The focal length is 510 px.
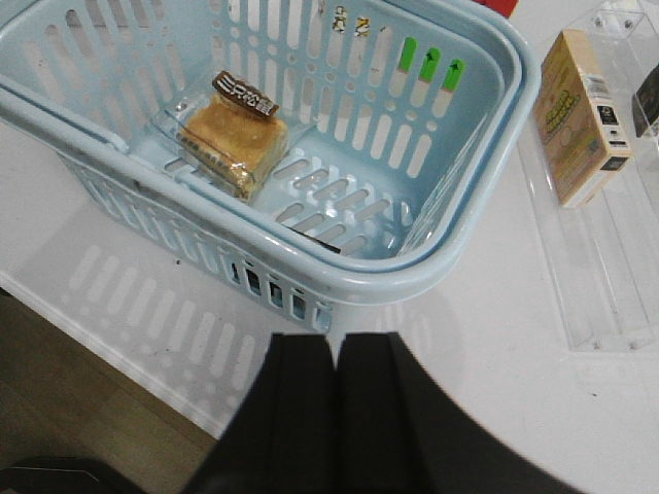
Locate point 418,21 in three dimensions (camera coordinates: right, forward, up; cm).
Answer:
(6.4, 35.3, 14.8)

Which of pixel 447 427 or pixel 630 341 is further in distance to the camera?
pixel 630 341

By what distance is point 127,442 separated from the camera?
107.1cm

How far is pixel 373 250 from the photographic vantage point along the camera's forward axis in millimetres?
447

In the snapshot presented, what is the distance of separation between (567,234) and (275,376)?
45.8cm

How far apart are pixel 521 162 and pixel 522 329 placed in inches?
7.24

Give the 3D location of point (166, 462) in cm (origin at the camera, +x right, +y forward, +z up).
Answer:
(-33.2, 106.0, -47.2)

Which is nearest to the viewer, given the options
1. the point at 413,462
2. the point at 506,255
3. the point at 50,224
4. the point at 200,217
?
the point at 413,462

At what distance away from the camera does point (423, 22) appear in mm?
352

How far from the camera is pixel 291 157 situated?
0.488 metres

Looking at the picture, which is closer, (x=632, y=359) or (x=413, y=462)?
(x=413, y=462)

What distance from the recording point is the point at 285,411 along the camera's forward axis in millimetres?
85

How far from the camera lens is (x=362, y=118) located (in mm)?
455

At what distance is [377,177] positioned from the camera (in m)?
0.481

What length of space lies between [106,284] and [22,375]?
890 mm

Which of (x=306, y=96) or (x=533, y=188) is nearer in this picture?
(x=306, y=96)

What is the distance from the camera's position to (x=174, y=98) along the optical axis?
48.4 centimetres

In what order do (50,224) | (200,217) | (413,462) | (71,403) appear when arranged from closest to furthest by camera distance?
(413,462) → (200,217) → (50,224) → (71,403)

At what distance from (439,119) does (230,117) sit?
179 millimetres

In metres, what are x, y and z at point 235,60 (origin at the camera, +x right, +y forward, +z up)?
(-0.084, 0.468, 0.161)

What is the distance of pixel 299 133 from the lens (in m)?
0.488

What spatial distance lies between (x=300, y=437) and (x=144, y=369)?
34.3cm

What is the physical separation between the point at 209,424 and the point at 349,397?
0.317 meters
